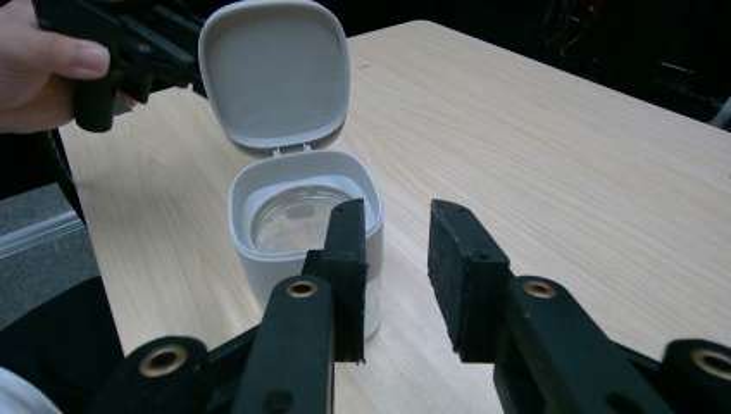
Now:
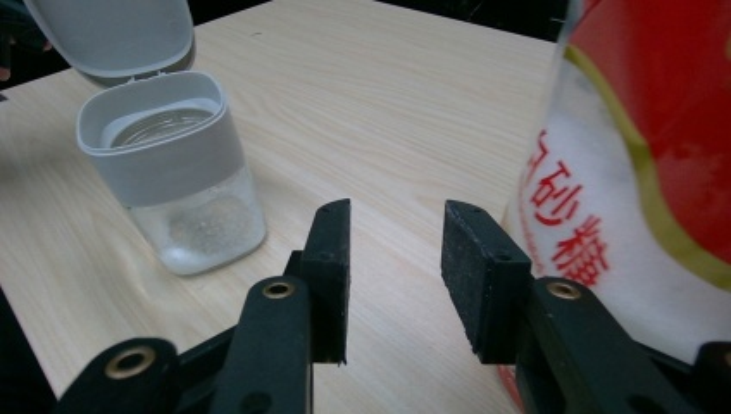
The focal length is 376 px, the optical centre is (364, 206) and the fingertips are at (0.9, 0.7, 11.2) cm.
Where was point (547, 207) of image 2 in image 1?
out of view
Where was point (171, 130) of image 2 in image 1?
[305, 203]
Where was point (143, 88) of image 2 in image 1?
[289, 162]
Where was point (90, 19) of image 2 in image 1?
[252, 91]
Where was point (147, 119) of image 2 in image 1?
[285, 192]
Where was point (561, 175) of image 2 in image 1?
out of view
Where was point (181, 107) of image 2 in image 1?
[321, 184]
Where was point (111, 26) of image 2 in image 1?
[269, 98]
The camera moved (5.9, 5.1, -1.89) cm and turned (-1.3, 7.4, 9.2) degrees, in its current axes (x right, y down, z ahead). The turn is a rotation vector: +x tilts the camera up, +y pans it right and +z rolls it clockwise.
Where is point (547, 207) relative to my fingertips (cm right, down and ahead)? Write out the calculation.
In image 1: out of view, so can't triangulate
Estimated depth ~ 13.5 cm
Right of the camera = (x - centre x) * depth / focal length = (547 - 364) * 13.5 / 376 = 6.6 cm
Down from the camera = (y - centre y) * depth / focal length = (207 - 206) * 13.5 / 376 = 0.0 cm
Offset = (right, down, depth) - fingertips = (6.6, 0.0, 13.5) - (0.9, 0.7, 11.2) = (5.7, -0.7, 2.3) cm
Between the fingers? no
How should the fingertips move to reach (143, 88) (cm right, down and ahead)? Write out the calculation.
In image 1: (289, 162)
Lens distortion: small
Corrected for the turn = (289, 162) rotated by (1.3, -7.4, -9.2) degrees = (230, 169)
Shift in x = 230 - 143 = 87 px
Pixels from centre = 230 - 364 = -134 px
Depth = (focal length * move right - pixels from centre * move ahead) / shift = (376 * 5.9 - (-134) * (-1.89)) / 87 = (2218.4 - 253.26) / 87 = 1965.14 / 87 = 22.6 cm
Right of the camera = (x - centre x) * depth / focal length = (143 - 364) * 22.6 / 376 = -13.3 cm
Down from the camera = (y - centre y) * depth / focal length = (88 - 206) * 22.6 / 376 = -7.1 cm
Offset = (right, down, depth) - fingertips = (-13.3, -7.1, 22.6) - (0.9, 0.7, 11.2) = (-14.2, -7.8, 11.4) cm
Between the fingers? no
